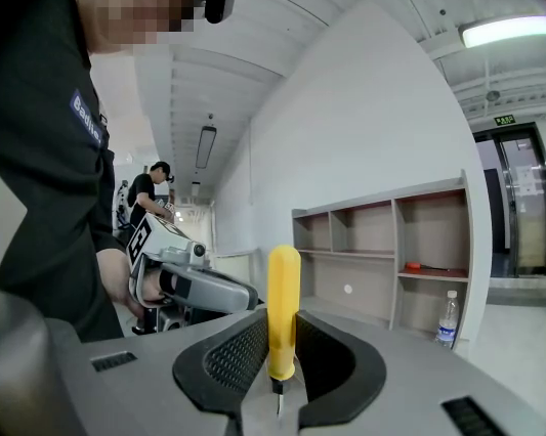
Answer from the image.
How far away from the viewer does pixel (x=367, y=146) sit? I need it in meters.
Approximately 0.654 meters.
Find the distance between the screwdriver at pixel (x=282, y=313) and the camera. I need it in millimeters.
Approximately 91 millimeters.
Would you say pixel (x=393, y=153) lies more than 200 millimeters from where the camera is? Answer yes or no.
Yes.
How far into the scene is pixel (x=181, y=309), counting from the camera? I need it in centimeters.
Approximately 16.5 centimeters.
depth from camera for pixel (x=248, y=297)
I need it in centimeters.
Approximately 12.5 centimeters.
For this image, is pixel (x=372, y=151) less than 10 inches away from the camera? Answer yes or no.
No.
